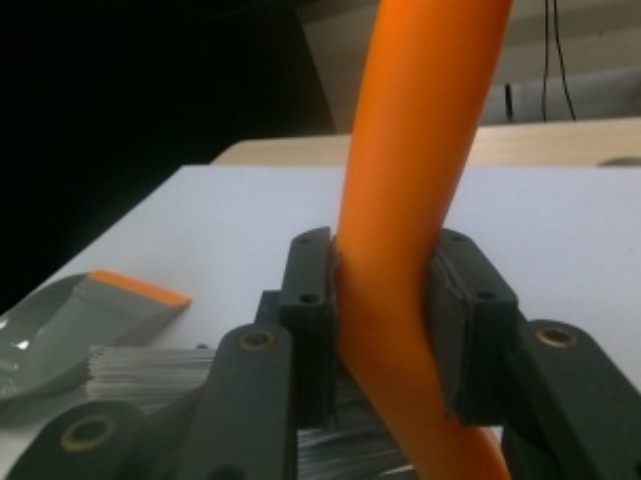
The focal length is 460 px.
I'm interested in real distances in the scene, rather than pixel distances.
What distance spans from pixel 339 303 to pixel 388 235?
0.059 ft

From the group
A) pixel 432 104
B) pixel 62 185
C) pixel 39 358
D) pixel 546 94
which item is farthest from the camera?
pixel 546 94

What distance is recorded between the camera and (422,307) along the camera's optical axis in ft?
0.294

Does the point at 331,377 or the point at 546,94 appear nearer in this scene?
the point at 331,377

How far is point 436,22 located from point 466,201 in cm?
29.4

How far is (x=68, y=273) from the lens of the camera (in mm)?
534

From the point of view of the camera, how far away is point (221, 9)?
4.347 feet

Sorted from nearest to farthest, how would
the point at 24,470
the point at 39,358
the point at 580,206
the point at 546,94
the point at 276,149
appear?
the point at 24,470 → the point at 580,206 → the point at 39,358 → the point at 276,149 → the point at 546,94

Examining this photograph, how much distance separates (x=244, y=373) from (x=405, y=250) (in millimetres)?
37

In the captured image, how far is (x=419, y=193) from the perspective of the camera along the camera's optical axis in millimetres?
78

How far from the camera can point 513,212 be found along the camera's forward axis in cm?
31.9

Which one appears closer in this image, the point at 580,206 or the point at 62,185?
the point at 580,206

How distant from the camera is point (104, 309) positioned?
432mm

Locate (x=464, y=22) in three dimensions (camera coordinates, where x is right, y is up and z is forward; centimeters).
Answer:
(2.3, 3.4, 7.1)

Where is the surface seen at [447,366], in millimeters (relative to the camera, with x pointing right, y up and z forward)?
(23, -22, 81)

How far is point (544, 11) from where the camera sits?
118.7 cm

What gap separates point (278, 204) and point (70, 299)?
23.2 cm

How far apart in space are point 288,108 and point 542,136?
111.3 cm

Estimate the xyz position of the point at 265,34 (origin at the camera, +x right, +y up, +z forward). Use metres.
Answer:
(-0.156, 0.589, 1.318)

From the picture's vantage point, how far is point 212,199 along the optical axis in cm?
53.8

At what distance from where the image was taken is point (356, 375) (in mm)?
91

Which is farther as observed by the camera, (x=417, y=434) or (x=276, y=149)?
(x=276, y=149)

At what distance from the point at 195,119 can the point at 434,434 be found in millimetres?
1466
